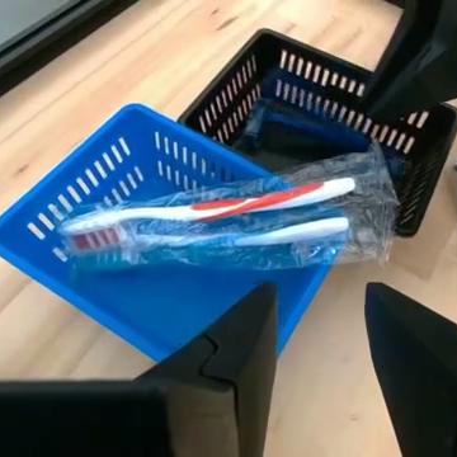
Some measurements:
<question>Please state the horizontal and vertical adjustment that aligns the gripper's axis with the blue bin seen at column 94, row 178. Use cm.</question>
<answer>12.3 cm to the left; 0.3 cm up</answer>
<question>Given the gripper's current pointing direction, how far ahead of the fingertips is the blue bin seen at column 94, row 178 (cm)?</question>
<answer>about 13.9 cm</answer>
